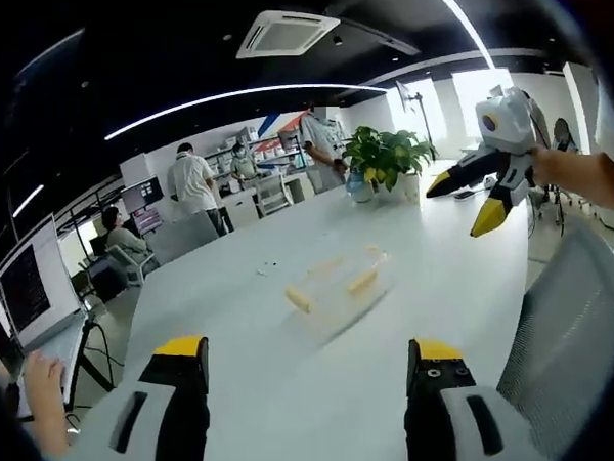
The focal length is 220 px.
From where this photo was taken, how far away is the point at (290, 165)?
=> 527.8 centimeters
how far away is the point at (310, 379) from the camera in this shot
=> 24.6 centimeters
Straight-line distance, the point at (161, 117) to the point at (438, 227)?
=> 577.0 centimeters
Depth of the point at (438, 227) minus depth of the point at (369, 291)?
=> 15.3 centimeters
